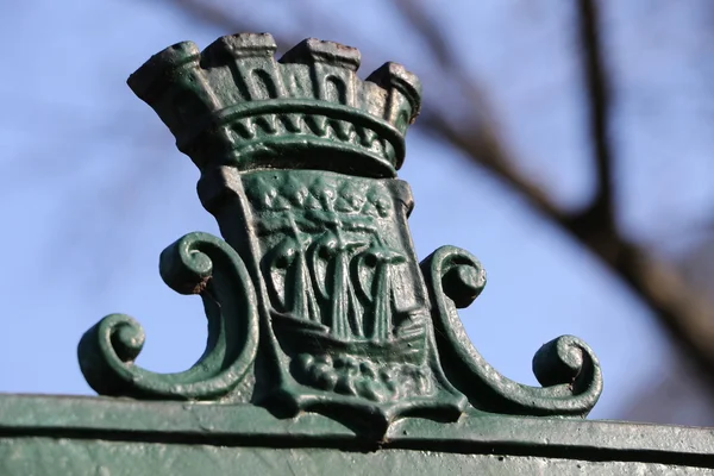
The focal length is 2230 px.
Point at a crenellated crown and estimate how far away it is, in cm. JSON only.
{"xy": [280, 105], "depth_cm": 82.3}
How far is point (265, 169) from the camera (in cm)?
82.1
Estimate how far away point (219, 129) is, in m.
0.814
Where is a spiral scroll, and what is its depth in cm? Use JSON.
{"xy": [481, 377], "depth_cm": 80.2}
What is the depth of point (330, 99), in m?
0.836
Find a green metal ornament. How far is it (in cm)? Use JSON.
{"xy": [314, 255], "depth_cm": 79.5}
